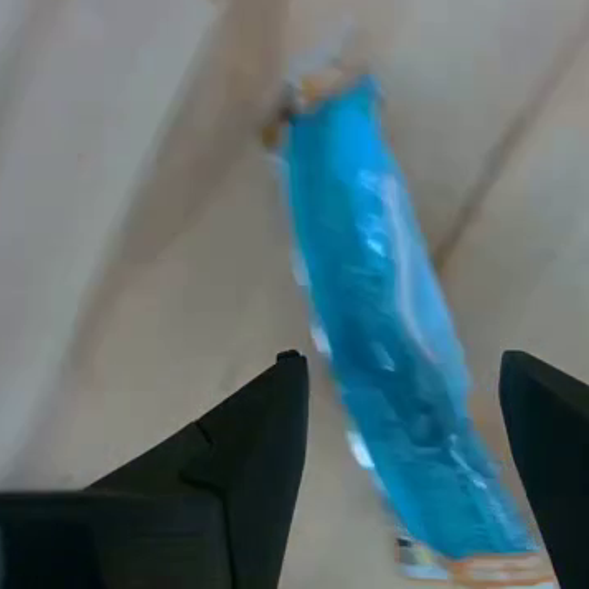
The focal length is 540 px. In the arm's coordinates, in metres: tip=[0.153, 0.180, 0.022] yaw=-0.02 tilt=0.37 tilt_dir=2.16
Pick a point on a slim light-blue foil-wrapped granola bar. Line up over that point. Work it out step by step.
Slim light-blue foil-wrapped granola bar: pixel (393, 367)
Going straight down, the gripper lands at: (423, 366)
Offset right in the picture: about -0.006 m
Offset up in the picture: about 0.000 m
Picture right, in the arm's axes = (cos(yaw), sin(yaw)) = (cos(-0.02), sin(-0.02)) = (1.000, -0.020)
Picture up, in the arm's axes = (-sin(yaw), cos(yaw)) = (0.020, 1.000)
Move = offset right * picture right + offset up * picture up = -0.006 * (1.000, -0.020) + 0.000 * (0.020, 1.000) = (-0.006, 0.000) m
New position = tip + move = (0.153, 0.180) + (-0.006, 0.000) = (0.147, 0.180) m
Distance to move = sqrt((-0.006)^2 + 0.000^2) = 0.006 m
Lined up before moving (within 0.02 m)? 0.006 < 0.02, so yes
